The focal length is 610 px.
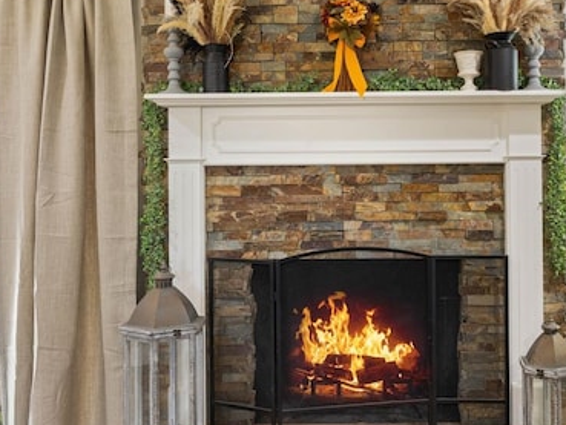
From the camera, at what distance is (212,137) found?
245cm

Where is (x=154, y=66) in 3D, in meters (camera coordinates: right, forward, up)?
(-0.52, 2.53, 0.59)

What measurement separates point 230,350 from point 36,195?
976 millimetres

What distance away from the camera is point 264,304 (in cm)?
240

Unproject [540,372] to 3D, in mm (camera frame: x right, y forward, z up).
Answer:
(902, 2088, -559)

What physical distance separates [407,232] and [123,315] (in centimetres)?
117

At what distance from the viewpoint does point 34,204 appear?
2517 mm

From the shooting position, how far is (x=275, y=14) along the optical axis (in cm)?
245

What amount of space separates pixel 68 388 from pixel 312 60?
1617mm

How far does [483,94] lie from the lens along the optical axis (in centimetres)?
222

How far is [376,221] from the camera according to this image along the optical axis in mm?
2435

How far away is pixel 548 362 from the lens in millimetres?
2091

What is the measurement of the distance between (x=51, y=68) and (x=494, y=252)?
6.23 ft

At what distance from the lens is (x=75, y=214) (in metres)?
2.51

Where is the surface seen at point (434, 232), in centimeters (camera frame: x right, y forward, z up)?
(61, 241, -8)

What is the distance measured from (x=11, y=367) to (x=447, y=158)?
1926mm

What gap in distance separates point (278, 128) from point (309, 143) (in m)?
0.14

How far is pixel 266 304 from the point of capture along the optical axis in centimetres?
240
